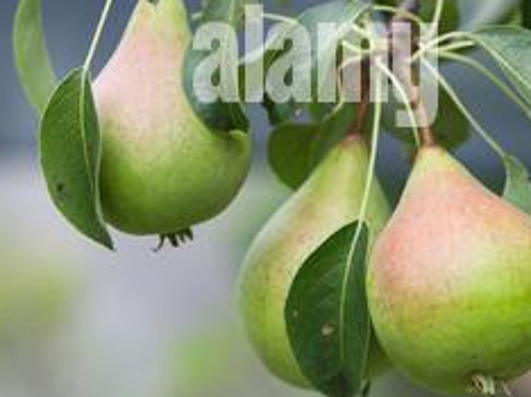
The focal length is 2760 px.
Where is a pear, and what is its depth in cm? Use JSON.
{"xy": [298, 246], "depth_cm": 91.5}
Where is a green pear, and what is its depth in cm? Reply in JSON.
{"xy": [159, 132], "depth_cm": 89.4}
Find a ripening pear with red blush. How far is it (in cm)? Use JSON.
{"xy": [461, 282], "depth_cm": 86.1}
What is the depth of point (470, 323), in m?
0.856
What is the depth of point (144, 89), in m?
0.905
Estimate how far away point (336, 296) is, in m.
0.885
